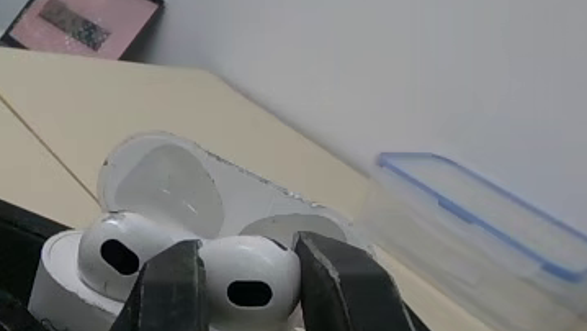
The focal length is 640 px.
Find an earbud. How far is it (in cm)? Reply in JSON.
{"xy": [121, 241], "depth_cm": 10.4}
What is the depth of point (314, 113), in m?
0.802
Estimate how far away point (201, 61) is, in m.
0.931
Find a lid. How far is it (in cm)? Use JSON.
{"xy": [553, 240], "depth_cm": 58.7}
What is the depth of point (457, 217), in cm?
53.3
